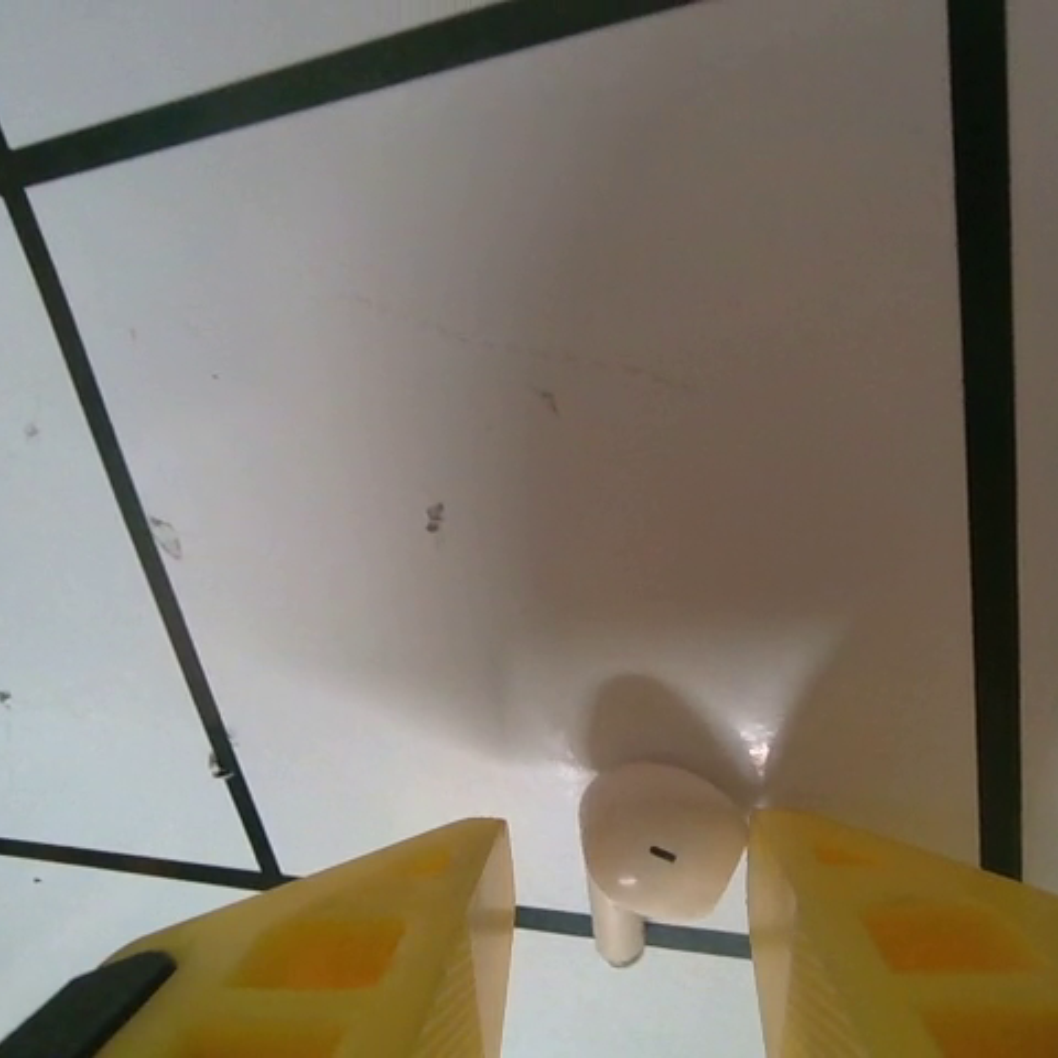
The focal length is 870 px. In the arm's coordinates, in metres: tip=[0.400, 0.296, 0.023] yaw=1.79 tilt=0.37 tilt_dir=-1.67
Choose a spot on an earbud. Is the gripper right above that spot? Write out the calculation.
Earbud: pixel (664, 836)
Where the gripper would land: (627, 859)
Gap right in the image ≈ 0.004 m
Gap up in the image ≈ 0.004 m
Image right, in the arm's axes = (cos(yaw), sin(yaw)) = (cos(1.79), sin(1.79)) = (-0.217, 0.976)
Image up, in the arm's axes = (-sin(yaw), cos(yaw)) = (-0.976, -0.217)
Move = gap right × image right + gap up × image up = 0.004 × (-0.217, 0.976) + 0.004 × (-0.976, -0.217) = (-0.005, 0.003) m
Target = tip + move = (0.400, 0.296) + (-0.005, 0.003) = (0.395, 0.299) m
Length of the move = √((-0.005)² + 0.003²) = 0.006 m
Lined up (within 0.02 m)? 0.006 < 0.02, so yes
